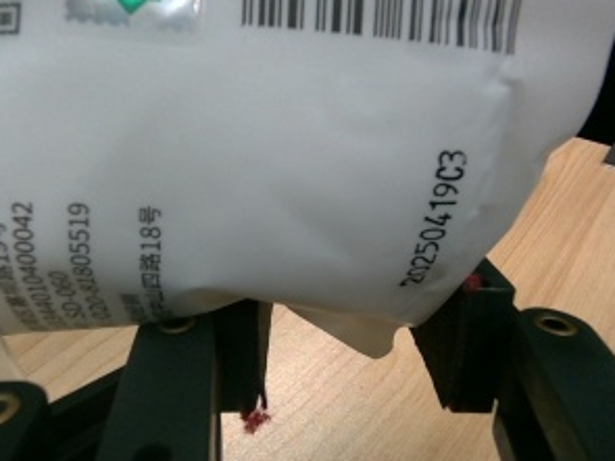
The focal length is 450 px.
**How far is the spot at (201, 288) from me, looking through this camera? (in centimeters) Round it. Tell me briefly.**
6 centimetres from the camera.

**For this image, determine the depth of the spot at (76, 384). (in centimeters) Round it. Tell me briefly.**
About 17 centimetres from the camera.

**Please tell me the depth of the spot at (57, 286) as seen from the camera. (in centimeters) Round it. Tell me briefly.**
6 centimetres from the camera.

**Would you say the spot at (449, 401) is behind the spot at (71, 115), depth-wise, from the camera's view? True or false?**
true

